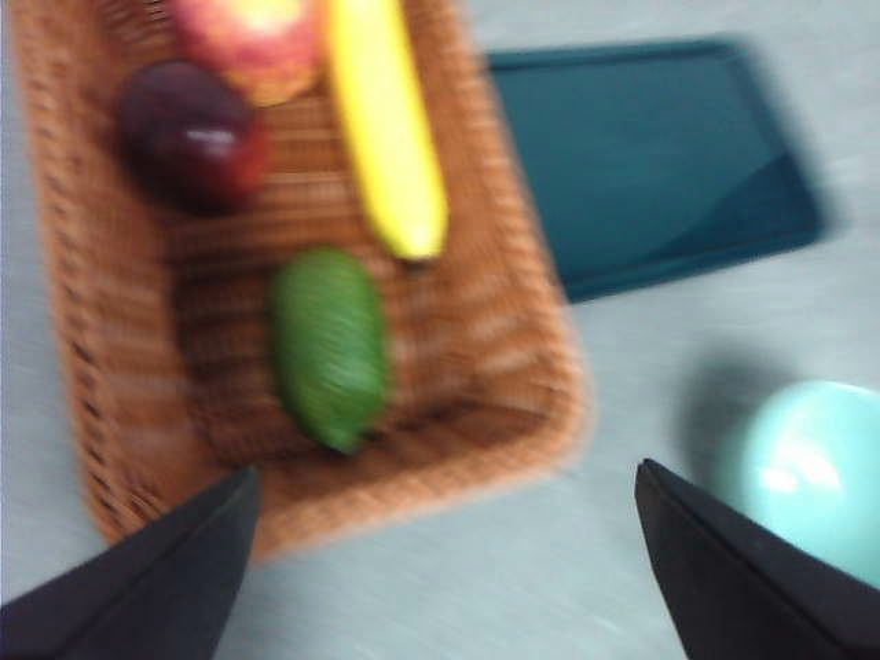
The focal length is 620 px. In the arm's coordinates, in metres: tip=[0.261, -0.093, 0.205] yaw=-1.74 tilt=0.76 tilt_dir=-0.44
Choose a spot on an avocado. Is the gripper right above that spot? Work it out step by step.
Avocado: at (326, 347)
Going straight down, the gripper lands at: (372, 526)
Offset right in the image ≈ -0.022 m
Offset up in the image ≈ 0.069 m
Image right, in the arm's axes = (cos(yaw), sin(yaw)) = (cos(-1.74), sin(-1.74)) = (-0.168, -0.986)
Image up, in the arm's axes = (-sin(yaw), cos(yaw)) = (0.986, -0.168)
Move = offset right × image right + offset up × image up = -0.022 × (-0.168, -0.986) + 0.069 × (0.986, -0.168) = (0.072, 0.010) m
New position = tip + move = (0.261, -0.093) + (0.072, 0.010) = (0.333, -0.083) m
Length of the move = √(0.072² + 0.010²) = 0.073 m
Lined up (within 0.02 m)? 0.073 ≥ 0.02, so no
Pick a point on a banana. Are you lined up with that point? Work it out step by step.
Banana: at (385, 131)
Going straight down, the gripper lands at: (372, 526)
Offset right in the image ≈ 0.000 m
Offset up in the image ≈ 0.181 m
Image right, in the arm's axes = (cos(yaw), sin(yaw)) = (cos(-1.74), sin(-1.74)) = (-0.168, -0.986)
Image up, in the arm's axes = (-sin(yaw), cos(yaw)) = (0.986, -0.168)
Move = offset right × image right + offset up × image up = 0.000 × (-0.168, -0.986) + 0.181 × (0.986, -0.168) = (0.178, -0.030) m
New position = tip + move = (0.261, -0.093) + (0.178, -0.030) = (0.439, -0.123) m
Length of the move = √(0.178² + (-0.030)²) = 0.181 m
Lined up (within 0.02 m)? 0.181 ≥ 0.02, so no
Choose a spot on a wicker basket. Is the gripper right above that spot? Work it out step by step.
Wicker basket: at (83, 411)
Going straight down, the gripper lands at: (372, 526)
Offset right in the image ≈ -0.105 m
Offset up in the image ≈ 0.038 m
Image right, in the arm's axes = (cos(yaw), sin(yaw)) = (cos(-1.74), sin(-1.74)) = (-0.168, -0.986)
Image up, in the arm's axes = (-sin(yaw), cos(yaw)) = (0.986, -0.168)
Move = offset right × image right + offset up × image up = -0.105 × (-0.168, -0.986) + 0.038 × (0.986, -0.168) = (0.055, 0.097) m
New position = tip + move = (0.261, -0.093) + (0.055, 0.097) = (0.316, 0.004) m
Length of the move = √(0.055² + 0.097²) = 0.112 m
Lined up (within 0.02 m)? 0.112 ≥ 0.02, so no
